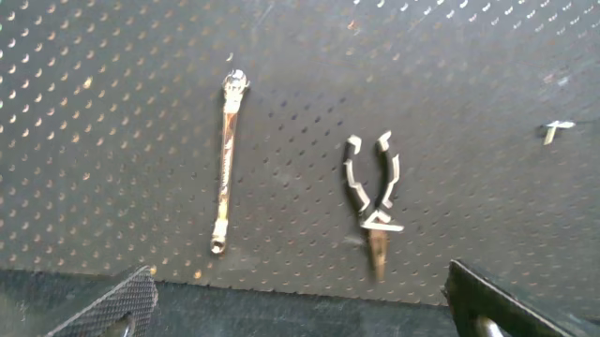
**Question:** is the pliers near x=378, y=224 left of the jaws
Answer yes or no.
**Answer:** No.

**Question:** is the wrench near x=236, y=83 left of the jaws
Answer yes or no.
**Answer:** Yes.

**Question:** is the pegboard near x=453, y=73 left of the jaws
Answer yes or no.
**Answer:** No.

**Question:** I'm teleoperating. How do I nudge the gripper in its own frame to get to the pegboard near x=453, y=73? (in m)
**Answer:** 0.141 m to the right, then 0.026 m up, then 0.246 m forward.

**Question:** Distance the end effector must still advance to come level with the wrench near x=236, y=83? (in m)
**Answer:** Approx. 0.217 m.

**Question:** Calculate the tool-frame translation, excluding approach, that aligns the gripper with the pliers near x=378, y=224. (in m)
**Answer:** 0.076 m to the right, then 0.117 m down.

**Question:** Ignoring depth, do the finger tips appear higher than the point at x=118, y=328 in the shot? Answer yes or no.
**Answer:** Yes.

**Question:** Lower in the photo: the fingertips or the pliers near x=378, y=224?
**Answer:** The fingertips.

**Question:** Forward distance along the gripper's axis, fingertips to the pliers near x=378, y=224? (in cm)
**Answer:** Approx. 19.1 cm.

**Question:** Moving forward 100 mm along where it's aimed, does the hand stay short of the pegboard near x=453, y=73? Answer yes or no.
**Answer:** Yes.

